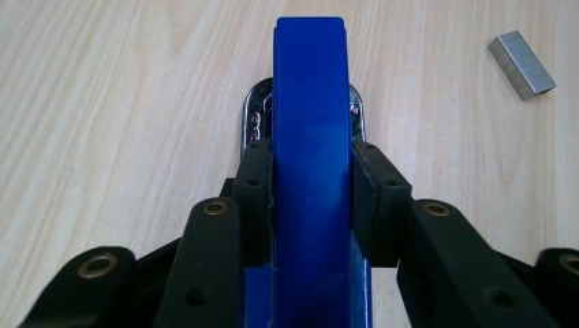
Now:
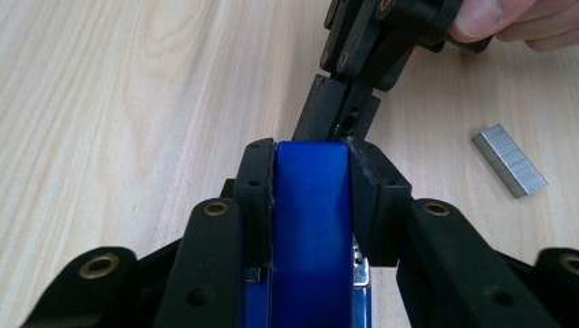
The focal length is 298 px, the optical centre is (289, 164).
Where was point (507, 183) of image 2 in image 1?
[516, 86]
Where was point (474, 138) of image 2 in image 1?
[490, 45]
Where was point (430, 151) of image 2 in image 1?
[446, 53]
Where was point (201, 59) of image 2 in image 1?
out of view
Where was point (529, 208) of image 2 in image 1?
[534, 110]
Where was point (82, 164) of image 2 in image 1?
[120, 38]
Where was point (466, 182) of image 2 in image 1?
[476, 83]
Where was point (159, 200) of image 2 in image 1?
[188, 73]
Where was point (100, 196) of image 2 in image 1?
[135, 65]
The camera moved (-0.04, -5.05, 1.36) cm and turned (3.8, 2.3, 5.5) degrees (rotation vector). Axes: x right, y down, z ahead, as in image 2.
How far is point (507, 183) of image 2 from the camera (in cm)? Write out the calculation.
Match in image 1: (516, 86)
Lens distortion: small
Without the rotation = (516, 86) rotated by (-3.8, -2.3, -5.5) degrees = (487, 89)
Parallax in y = 89 - 183 = -94 px
Pixels from centre = 89 - 164 = -75 px
Depth = (focal length × move down - pixels from centre × move ahead) / parallax = (298 × (-5.05) - (-75) × 1.36) / (-94) = (-1504.9 - (-102)) / (-94) = -1402.9 / (-94) = 14.9 cm
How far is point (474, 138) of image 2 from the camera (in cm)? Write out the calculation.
Match in image 1: (490, 45)
Lens distortion: small
Without the rotation = (490, 45) rotated by (-3.8, -2.3, -5.5) degrees = (458, 53)
Parallax in y = 53 - 138 = -85 px
Pixels from centre = 53 - 164 = -111 px
Depth = (focal length × move down - pixels from centre × move ahead) / parallax = (298 × (-5.05) - (-111) × 1.36) / (-85) = (-1504.9 - (-150.96)) / (-85) = -1353.94 / (-85) = 15.9 cm
